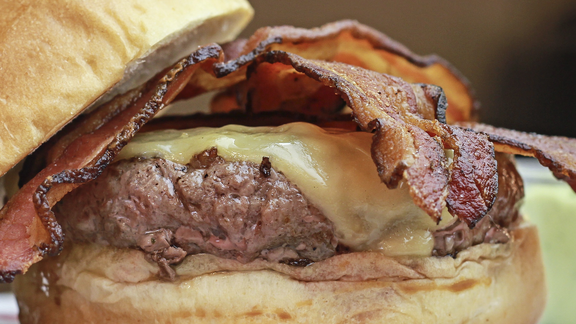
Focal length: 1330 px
* **the melted cheese slice at <317, 179> to the beef patty at <238, 212> dist:** 16mm.
* **the beef patty at <238, 212> max extent:** 85mm.
